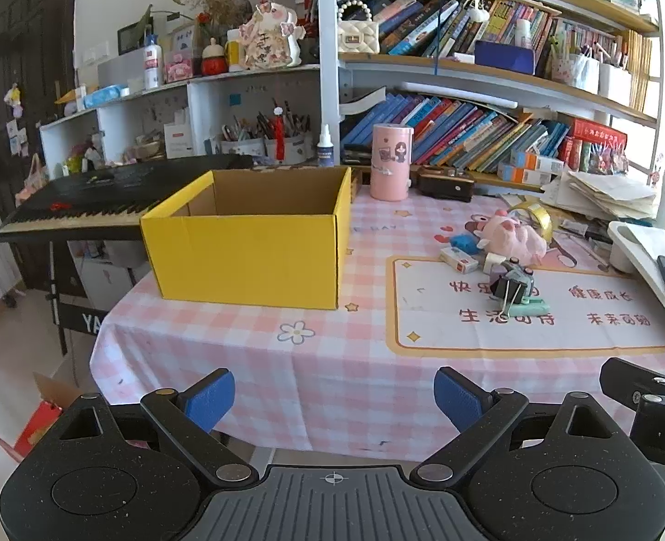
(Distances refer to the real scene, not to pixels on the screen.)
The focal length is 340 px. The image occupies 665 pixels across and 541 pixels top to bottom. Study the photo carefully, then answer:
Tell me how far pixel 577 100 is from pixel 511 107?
196 millimetres

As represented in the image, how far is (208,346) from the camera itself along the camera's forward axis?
357 millimetres

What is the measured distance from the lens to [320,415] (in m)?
0.382

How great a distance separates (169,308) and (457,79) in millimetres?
885

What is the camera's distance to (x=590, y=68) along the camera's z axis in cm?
55.3

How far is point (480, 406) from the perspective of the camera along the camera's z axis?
92 mm

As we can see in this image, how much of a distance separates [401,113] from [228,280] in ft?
2.179

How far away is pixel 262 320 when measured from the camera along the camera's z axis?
38.4cm

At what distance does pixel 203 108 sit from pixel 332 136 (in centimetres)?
43.9

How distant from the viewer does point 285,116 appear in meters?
0.960

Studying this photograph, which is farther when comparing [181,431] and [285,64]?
[285,64]

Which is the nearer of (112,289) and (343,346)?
(343,346)

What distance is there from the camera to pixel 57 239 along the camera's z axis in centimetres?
70.2

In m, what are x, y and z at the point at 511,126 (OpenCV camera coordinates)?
(0.470, -0.386, 0.766)

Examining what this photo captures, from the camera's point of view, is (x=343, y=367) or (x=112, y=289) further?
(x=112, y=289)

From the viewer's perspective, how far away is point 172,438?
6.7 cm

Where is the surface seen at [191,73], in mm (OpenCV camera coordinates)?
(-403, -567, 808)

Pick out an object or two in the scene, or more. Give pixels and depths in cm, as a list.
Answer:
- yellow box [251, 243]: 36.0 cm
